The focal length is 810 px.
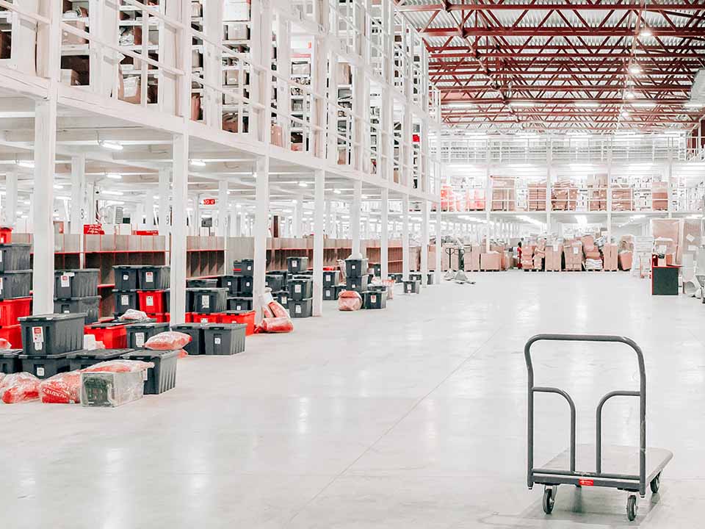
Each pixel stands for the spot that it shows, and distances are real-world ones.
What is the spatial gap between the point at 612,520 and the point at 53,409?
17.0ft

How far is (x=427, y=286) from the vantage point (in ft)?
95.1

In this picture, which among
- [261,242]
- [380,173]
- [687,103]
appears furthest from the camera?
[687,103]

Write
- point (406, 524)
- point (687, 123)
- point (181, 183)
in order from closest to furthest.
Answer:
point (406, 524) → point (181, 183) → point (687, 123)

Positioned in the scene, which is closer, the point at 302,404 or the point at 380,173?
the point at 302,404

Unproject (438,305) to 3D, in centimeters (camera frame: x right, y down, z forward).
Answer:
(213, 102, 2022)

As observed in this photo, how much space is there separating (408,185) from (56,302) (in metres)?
14.4

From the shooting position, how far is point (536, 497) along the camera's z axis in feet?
15.4

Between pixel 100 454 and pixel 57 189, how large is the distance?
76.9 ft

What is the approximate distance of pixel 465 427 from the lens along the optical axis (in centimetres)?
656

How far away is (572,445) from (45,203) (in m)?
6.21

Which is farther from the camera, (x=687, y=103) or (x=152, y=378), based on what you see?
(x=687, y=103)

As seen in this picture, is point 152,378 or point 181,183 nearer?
point 152,378

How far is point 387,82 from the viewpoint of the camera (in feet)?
71.5

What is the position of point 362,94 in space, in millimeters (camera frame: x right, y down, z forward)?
(233, -3948, 18910)

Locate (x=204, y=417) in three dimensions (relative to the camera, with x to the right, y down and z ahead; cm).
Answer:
(-126, 130, 698)

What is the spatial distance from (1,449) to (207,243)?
545 inches

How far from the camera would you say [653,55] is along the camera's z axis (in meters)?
31.5

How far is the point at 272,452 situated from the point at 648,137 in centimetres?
4676

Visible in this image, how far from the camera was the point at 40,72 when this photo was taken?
336 inches

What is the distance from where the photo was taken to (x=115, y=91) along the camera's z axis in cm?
1004

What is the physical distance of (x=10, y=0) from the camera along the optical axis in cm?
882

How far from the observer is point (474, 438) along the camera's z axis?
6201mm
